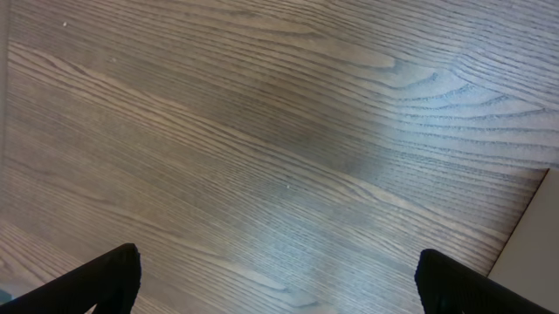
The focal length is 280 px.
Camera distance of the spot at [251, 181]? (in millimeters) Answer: 329 millimeters
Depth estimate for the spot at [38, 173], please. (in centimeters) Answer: 41.2 centimeters
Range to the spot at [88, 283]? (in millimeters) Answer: 70 millimeters
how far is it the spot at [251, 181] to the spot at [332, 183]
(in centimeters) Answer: 9.3 centimeters
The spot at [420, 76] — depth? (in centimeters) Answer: 26.3 centimeters
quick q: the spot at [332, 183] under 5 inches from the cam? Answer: No
